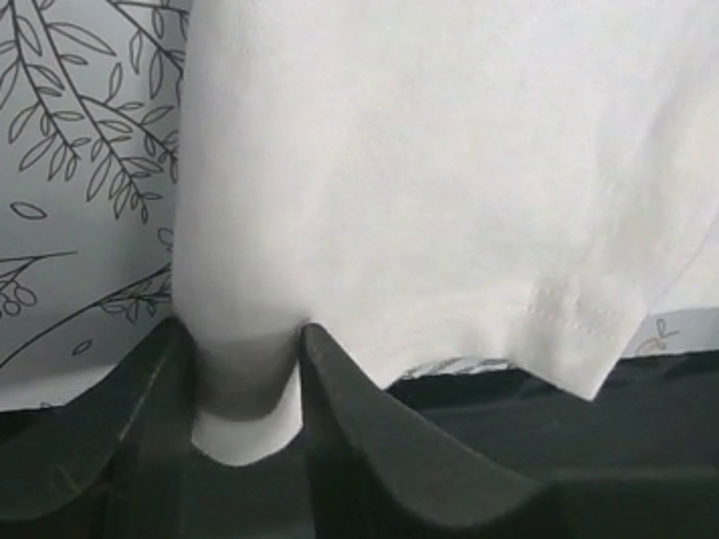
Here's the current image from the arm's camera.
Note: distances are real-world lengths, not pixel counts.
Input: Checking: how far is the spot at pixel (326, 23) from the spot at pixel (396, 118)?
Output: Approximately 2.4cm
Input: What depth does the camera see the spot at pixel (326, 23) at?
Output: Approximately 11.0cm
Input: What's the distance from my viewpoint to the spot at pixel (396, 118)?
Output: Approximately 12.9cm
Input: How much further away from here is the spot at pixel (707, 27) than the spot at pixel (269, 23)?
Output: Approximately 4.9cm
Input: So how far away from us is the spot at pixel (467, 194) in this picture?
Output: Approximately 14.8cm
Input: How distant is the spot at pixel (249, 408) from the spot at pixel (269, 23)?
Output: Approximately 7.5cm
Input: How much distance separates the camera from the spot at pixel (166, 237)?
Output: Approximately 13.0cm
